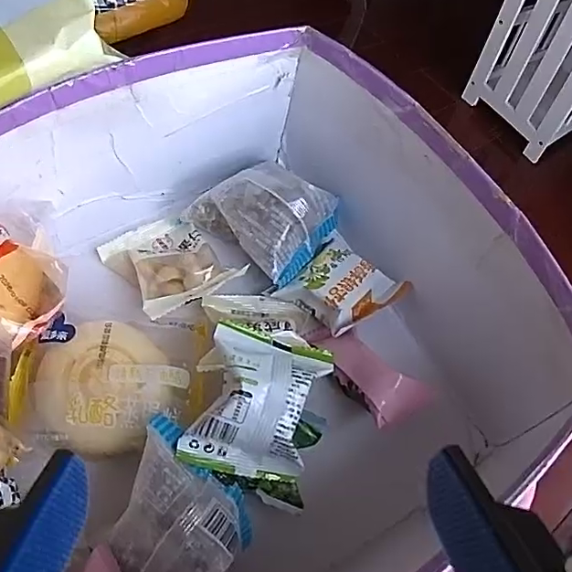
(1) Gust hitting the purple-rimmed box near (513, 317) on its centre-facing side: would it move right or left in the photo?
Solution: right
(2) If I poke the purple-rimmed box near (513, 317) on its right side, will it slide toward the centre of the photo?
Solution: yes
